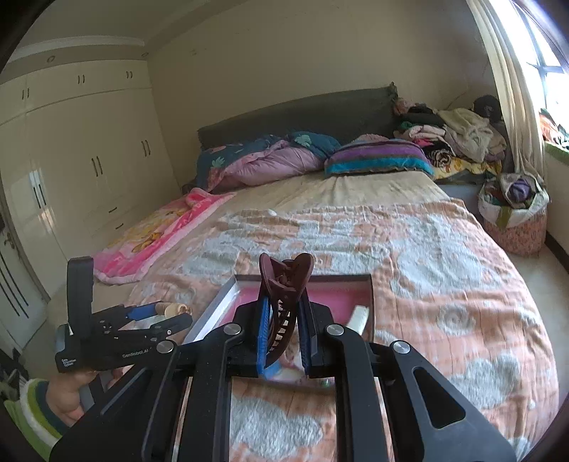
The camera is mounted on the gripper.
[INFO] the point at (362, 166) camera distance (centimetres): 110.5
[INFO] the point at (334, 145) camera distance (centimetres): 134.8
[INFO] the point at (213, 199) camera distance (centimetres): 130.6
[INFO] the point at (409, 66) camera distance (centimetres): 138.9
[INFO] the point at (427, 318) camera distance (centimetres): 28.2
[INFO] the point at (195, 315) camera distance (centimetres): 42.9
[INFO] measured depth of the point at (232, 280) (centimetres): 47.9
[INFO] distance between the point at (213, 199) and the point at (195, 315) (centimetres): 98.8
